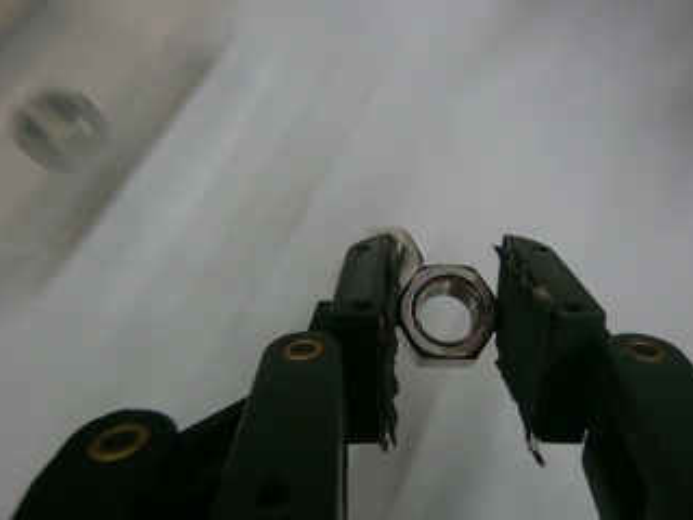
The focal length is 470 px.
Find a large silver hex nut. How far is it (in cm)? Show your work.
Position in the image: (455, 282)
Opposite edges: (447, 265), (447, 365)
Apparent size = 365 - 265 = 100 px
Real size: about 1.9 cm
Distance = focal length * real size / apparent size = 470 * 1.9 / 100 = 8.9 cm
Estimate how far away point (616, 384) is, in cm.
6.5
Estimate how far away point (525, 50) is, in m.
0.195
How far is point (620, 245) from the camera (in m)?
0.161
